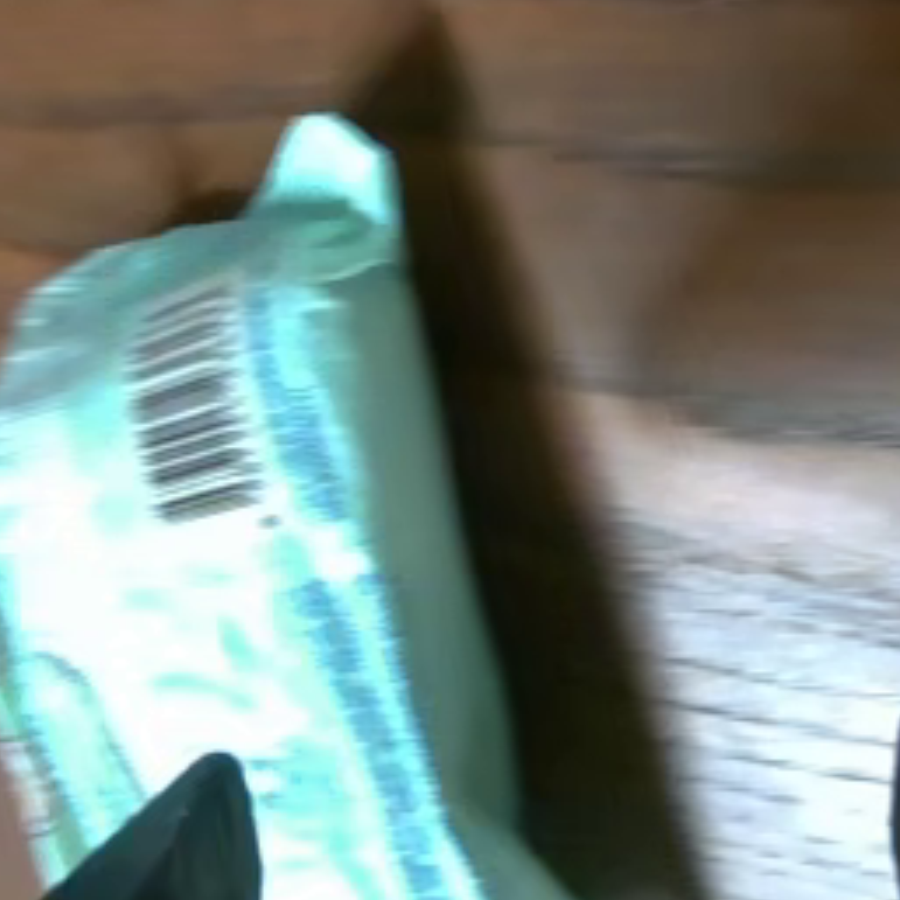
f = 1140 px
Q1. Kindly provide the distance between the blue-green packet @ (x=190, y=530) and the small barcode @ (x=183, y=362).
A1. 0.016 metres.

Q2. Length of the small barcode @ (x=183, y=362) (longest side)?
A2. 0.022 metres.

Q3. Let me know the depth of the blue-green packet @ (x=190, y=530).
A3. 0.111 metres.

